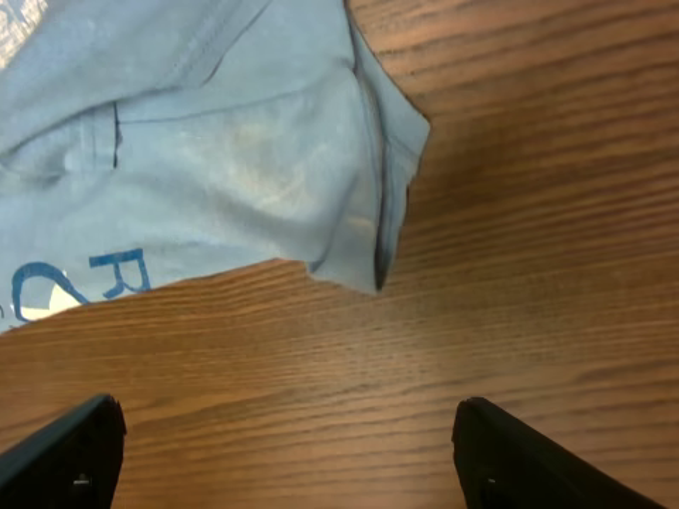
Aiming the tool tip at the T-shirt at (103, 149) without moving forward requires four inches to the left and one inch up.
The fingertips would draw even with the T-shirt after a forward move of six inches.
